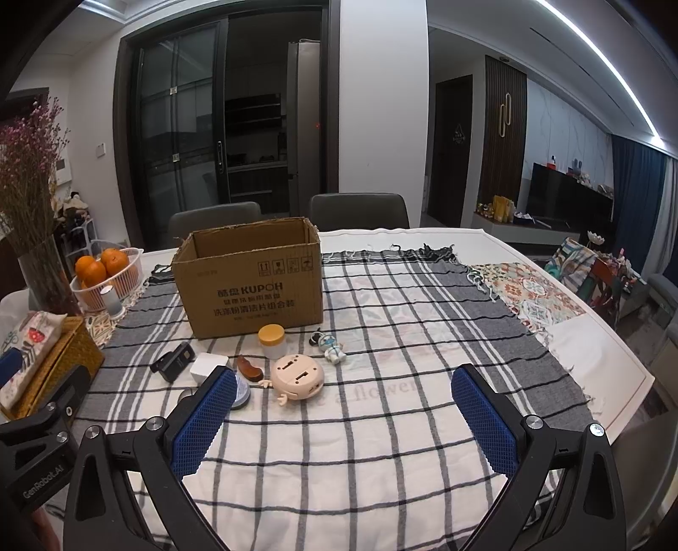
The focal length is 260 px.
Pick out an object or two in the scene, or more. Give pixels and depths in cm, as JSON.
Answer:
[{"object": "pink round toy", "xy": [298, 377], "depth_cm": 31.1}, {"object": "yellow-lidded jar", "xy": [271, 341], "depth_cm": 36.1}]

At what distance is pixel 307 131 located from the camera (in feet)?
5.02

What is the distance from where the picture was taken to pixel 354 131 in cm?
138.2

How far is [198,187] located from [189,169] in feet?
0.50

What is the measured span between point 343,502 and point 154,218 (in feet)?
6.74

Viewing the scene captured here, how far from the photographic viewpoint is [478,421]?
0.08 meters

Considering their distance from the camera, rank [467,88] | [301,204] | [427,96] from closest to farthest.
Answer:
[427,96] → [301,204] → [467,88]

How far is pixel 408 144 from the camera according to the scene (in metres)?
1.47

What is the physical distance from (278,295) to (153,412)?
27.0 cm

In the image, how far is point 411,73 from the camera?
3.928 ft

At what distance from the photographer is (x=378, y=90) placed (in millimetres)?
1252

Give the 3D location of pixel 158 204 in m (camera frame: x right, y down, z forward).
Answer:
(-1.332, -0.630, 1.462)

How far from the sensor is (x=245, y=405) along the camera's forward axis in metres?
0.30

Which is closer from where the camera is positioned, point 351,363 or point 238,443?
point 238,443

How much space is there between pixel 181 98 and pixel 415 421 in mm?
2004

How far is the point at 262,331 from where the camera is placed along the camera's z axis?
37.6cm

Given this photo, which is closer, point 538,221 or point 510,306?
point 510,306

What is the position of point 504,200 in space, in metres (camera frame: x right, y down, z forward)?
(1.712, -0.966, 2.260)
